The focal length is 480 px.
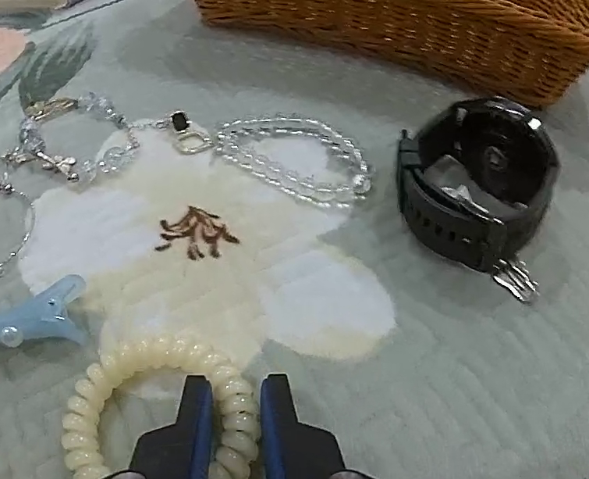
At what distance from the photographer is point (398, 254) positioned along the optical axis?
17.1 cm

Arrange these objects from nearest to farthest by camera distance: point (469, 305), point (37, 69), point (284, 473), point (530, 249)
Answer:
point (284, 473) < point (469, 305) < point (530, 249) < point (37, 69)

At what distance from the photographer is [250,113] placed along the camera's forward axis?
0.741 feet

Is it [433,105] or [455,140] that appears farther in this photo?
[433,105]

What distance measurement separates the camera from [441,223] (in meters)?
0.160

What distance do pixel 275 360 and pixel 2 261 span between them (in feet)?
0.351

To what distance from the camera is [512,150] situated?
0.178 meters

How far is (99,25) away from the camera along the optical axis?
1.010 feet

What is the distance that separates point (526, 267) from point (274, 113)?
13.4 centimetres

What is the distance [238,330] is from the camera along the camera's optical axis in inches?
5.68

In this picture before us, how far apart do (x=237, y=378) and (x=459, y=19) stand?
0.674 ft

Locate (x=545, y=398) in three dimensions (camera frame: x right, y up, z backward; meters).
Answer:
(0.082, -0.048, -0.133)

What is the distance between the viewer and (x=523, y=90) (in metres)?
0.245

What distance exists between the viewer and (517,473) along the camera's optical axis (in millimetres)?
116

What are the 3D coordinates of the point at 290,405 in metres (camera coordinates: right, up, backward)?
(0.000, -0.037, -0.103)

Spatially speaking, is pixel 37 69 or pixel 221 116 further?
pixel 37 69

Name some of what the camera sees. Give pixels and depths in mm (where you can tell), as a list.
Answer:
- cream coil band (157, 360)
- black watch (478, 185): 197 mm
- bed (523, 391): 134 mm

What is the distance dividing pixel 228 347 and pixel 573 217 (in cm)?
16.2
